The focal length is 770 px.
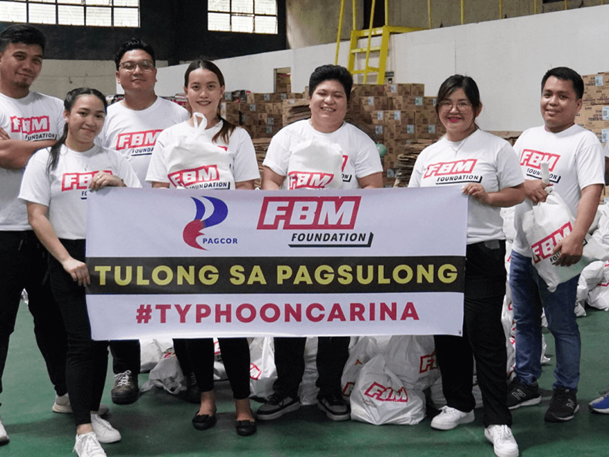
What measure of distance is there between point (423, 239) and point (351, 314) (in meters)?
0.46

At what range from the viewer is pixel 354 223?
130 inches

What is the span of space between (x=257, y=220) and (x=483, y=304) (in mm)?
1034

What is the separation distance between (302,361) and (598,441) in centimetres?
139

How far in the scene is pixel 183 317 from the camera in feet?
10.9

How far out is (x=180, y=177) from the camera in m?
3.41

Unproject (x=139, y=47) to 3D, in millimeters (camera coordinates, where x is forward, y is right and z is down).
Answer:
(3781, -808, -886)

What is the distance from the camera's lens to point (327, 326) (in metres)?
3.34

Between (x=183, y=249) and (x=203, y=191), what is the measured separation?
27 cm

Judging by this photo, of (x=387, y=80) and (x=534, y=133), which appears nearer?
(x=534, y=133)

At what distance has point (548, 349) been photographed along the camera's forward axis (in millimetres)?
4887

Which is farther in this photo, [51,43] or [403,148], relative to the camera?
[51,43]

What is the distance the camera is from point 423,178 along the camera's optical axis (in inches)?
133

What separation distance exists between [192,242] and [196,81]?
744 millimetres

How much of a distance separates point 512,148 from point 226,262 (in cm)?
137

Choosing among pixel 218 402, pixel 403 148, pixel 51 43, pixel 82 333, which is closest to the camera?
pixel 82 333

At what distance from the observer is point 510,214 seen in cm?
587

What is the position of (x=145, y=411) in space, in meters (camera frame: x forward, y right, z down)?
(3.84, -0.79, 0.91)

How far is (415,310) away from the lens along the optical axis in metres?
3.33

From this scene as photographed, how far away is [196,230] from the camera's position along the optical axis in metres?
3.30

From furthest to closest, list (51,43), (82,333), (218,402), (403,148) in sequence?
(51,43) → (403,148) → (218,402) → (82,333)

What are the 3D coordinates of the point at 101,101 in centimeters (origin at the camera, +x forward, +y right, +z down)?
(325, -85, -53)

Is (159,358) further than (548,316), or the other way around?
(159,358)
